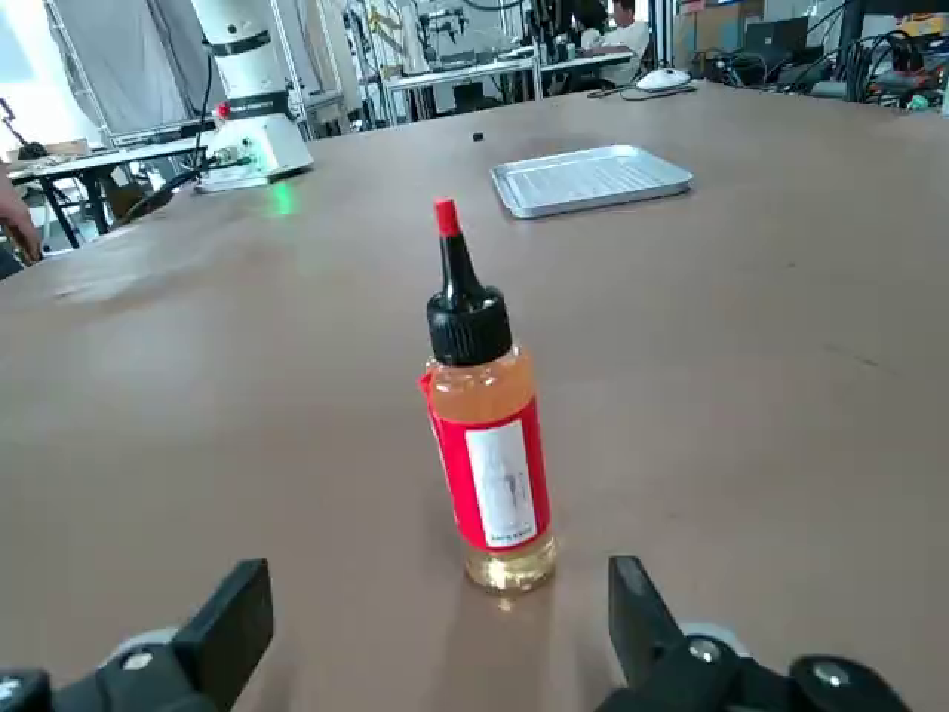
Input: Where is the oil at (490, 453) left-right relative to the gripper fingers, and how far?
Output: Right: 0.5 in.
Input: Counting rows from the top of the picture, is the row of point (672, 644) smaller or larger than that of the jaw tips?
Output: Larger.
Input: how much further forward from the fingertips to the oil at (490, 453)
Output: Approximately 0.5 in.
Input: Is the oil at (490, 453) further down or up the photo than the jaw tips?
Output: Up.
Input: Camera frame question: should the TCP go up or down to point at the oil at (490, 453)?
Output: Up.
